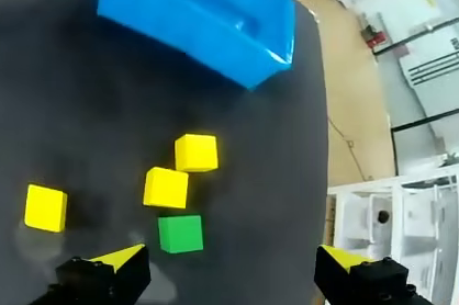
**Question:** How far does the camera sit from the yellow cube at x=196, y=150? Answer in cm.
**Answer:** 19.7 cm.

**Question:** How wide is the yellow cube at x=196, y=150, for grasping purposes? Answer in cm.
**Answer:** 3.7 cm.

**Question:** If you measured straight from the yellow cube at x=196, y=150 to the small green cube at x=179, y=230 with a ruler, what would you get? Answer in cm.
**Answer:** 6.9 cm.

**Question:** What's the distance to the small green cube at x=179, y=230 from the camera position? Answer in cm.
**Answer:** 17.8 cm.

